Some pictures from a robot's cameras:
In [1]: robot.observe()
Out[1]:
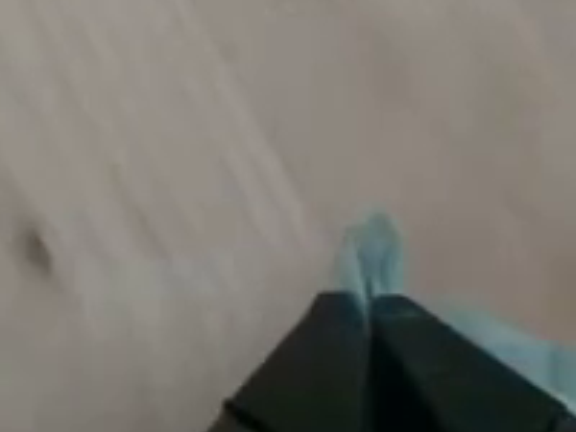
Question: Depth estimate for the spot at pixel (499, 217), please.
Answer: Estimated at 12.9cm.

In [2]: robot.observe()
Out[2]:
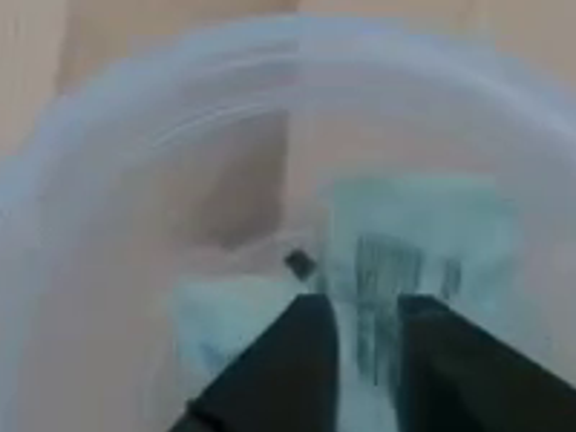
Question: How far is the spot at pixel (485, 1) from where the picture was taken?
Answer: It's 17.4cm away.

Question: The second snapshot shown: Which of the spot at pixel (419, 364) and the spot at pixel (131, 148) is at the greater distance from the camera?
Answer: It would be the spot at pixel (131, 148).

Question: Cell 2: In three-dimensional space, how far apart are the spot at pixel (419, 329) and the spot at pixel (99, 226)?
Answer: Approximately 9.1cm.

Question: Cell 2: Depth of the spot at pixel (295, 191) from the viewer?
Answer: Maybe 17.0cm.

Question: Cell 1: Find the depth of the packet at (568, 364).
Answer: About 12.2cm from the camera.

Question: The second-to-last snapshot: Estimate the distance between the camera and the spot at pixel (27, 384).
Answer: Looks like 10.8cm.

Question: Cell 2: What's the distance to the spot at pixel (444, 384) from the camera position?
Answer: 8.5cm.

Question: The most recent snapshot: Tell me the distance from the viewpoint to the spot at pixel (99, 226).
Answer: About 17.3cm from the camera.

